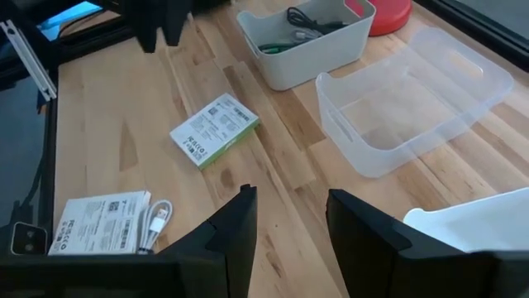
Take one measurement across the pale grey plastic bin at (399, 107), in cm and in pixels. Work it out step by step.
True size ~ 21.1 cm
Edge pixels: (330, 136), (482, 56)
Size in pixels = sqrt((482 - 330)**2 + (136 - 56)**2) = 172 px
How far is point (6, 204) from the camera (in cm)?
34.1
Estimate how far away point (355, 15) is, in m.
0.45
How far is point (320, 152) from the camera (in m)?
0.38
